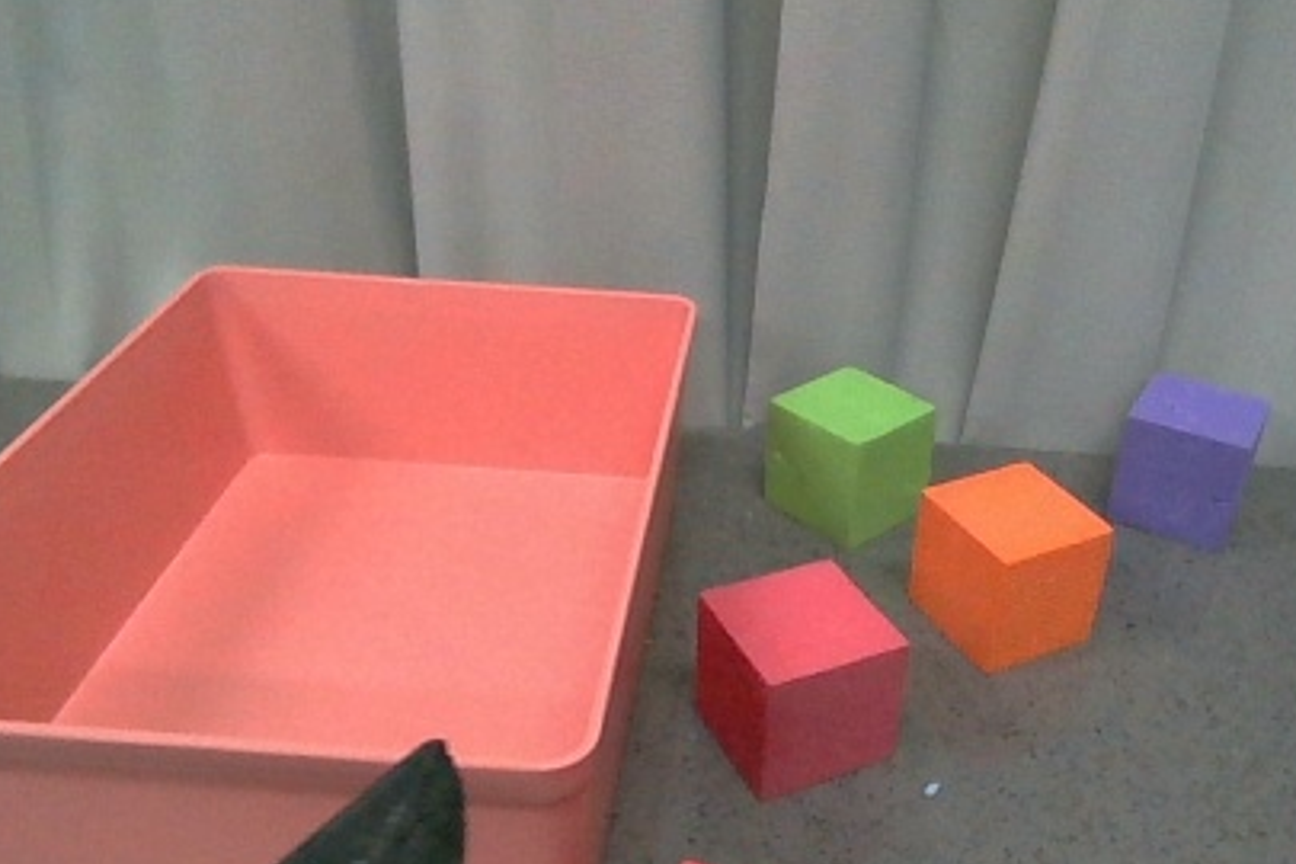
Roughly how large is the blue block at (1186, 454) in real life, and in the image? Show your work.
Physical size: about 7.8 cm
Endpoints: (1162, 532), (1208, 386)
Apparent size = sqrt((1208 - 1162)^2 + (532 - 386)^2) = 153 px
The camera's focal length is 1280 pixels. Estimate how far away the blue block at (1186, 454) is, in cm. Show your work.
Distance = focal length * physical size / apparent size = 1280 * 7.8 / 153 = 65.3 cm
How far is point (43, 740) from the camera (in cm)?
35.1
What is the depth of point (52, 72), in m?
0.67
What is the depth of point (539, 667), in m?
0.55
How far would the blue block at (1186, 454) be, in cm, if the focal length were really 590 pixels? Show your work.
Distance = focal length * physical size / apparent size = 590 * 7.8 / 153 = 30.1 cm
